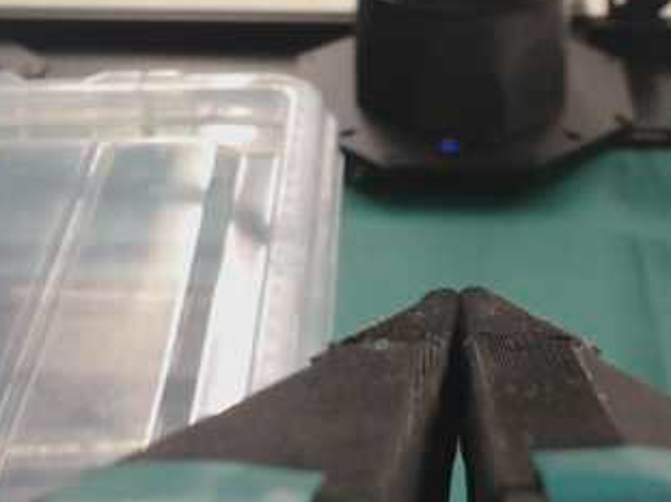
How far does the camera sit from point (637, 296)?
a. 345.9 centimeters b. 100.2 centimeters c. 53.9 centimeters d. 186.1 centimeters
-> c. 53.9 centimeters
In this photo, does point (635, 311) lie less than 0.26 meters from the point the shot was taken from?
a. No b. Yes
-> a. No
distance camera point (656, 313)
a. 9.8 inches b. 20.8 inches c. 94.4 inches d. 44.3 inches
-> b. 20.8 inches
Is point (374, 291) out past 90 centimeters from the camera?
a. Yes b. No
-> b. No
